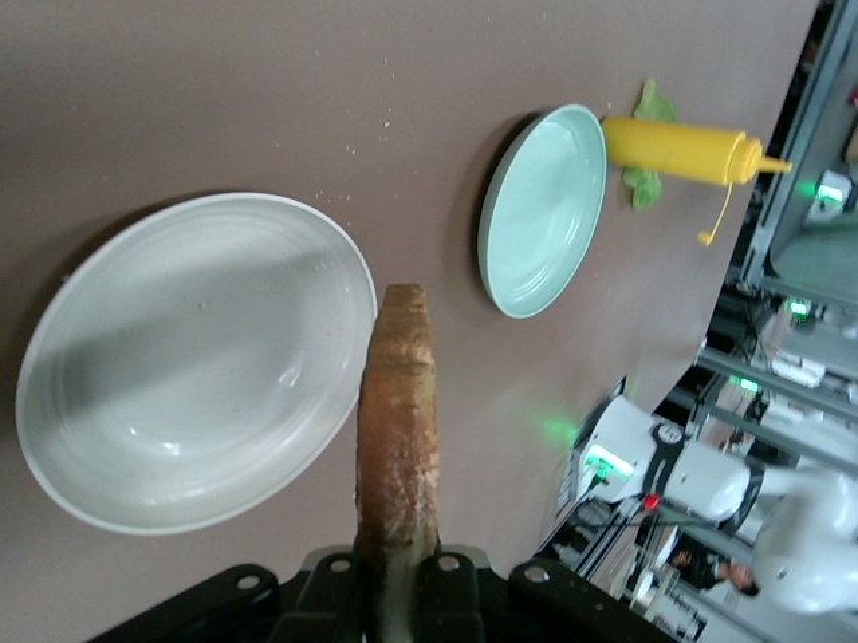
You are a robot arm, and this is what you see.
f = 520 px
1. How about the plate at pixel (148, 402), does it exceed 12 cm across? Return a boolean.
true
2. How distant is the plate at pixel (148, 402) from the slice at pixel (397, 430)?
approx. 20.4 cm
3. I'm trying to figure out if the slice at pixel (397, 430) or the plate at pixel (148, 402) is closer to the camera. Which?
the slice
